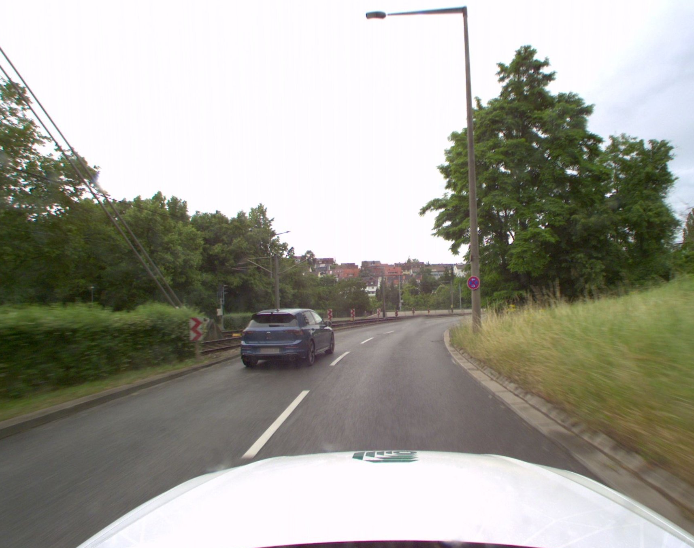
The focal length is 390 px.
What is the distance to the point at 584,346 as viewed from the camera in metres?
5.77

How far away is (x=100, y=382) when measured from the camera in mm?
7497

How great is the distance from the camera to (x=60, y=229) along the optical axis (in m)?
28.5

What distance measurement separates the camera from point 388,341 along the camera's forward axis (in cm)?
1623

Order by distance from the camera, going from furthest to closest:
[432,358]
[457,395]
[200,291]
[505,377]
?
[200,291]
[432,358]
[505,377]
[457,395]

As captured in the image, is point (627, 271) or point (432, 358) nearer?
point (432, 358)

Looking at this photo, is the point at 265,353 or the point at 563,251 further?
the point at 563,251

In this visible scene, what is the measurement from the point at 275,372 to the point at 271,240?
45.4 metres

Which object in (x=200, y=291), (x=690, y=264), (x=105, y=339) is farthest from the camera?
(x=200, y=291)

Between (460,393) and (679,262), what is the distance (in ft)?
71.9

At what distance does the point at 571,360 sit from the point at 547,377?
14.4 inches

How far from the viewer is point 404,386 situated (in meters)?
6.97

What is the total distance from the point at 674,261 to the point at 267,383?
24223 mm

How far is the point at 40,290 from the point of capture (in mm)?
43420

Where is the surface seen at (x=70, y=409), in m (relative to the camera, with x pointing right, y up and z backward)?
(-3.99, -1.96, -5.94)

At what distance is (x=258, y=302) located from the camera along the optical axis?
162 feet

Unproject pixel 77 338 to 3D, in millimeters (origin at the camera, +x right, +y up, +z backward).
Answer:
(-5155, -1254, -7980)

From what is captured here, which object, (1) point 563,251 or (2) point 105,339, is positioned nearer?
(2) point 105,339

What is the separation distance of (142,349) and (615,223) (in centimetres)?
2569

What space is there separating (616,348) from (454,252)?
66.3 ft

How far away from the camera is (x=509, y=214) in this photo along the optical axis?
23.3m

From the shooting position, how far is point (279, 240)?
56.0m

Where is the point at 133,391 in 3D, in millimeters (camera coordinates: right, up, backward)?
(-3830, -2118, -7332)
